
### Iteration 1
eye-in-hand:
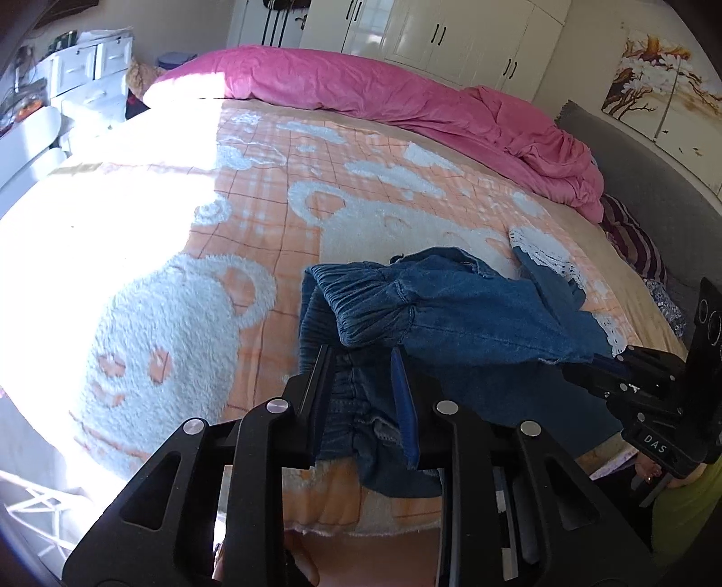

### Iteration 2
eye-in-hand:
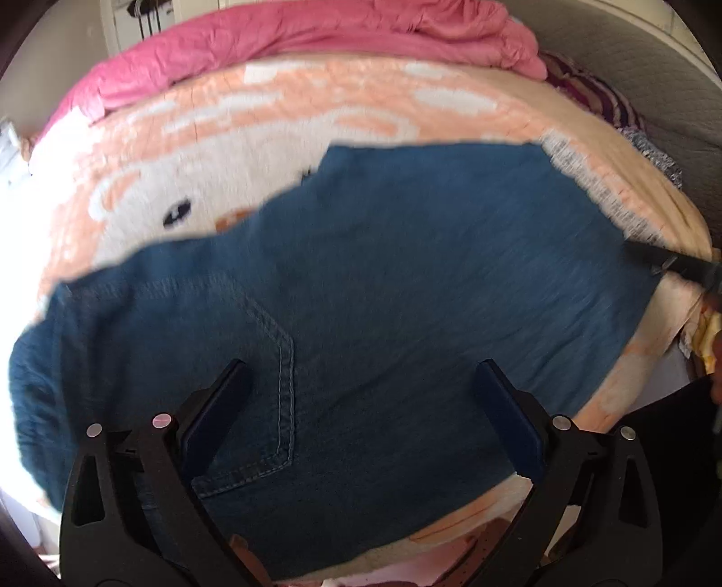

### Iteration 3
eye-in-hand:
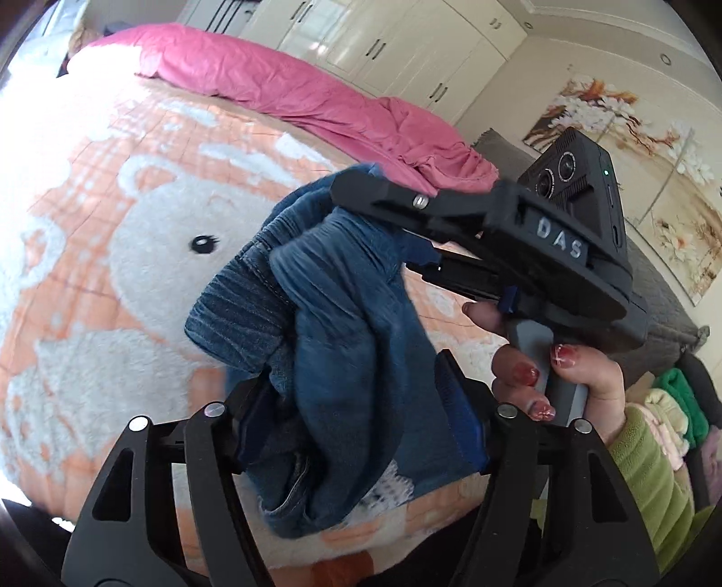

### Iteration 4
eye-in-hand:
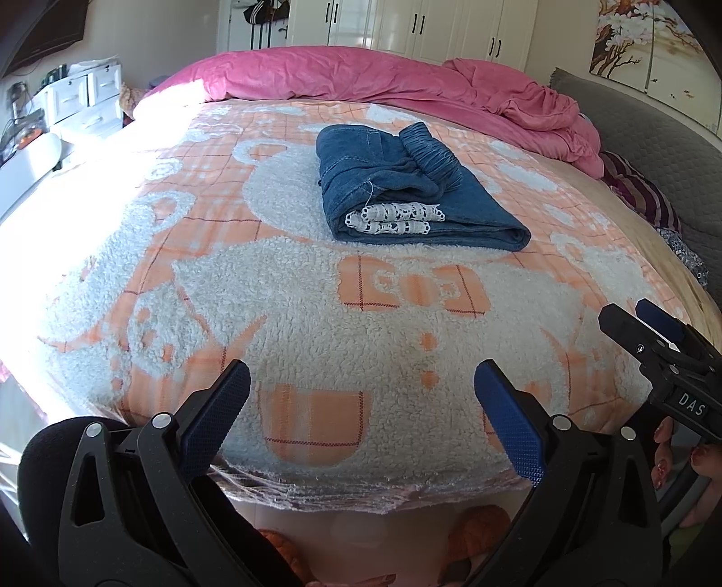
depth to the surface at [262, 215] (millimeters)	217
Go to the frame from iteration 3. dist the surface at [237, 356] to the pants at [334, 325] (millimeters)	45
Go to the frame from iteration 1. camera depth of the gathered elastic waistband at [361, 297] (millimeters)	149
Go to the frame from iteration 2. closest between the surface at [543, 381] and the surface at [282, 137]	surface at [543, 381]
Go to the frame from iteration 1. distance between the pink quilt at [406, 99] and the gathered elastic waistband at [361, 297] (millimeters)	818
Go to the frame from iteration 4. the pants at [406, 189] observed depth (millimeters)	201
